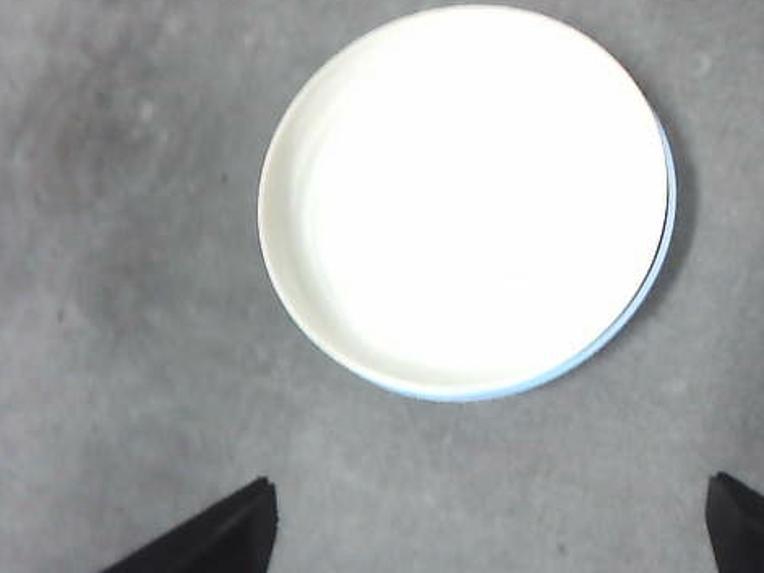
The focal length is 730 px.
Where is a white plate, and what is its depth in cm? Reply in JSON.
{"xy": [466, 189], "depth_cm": 39.2}
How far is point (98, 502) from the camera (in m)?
0.380
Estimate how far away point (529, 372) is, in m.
0.339
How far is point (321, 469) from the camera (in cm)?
36.2
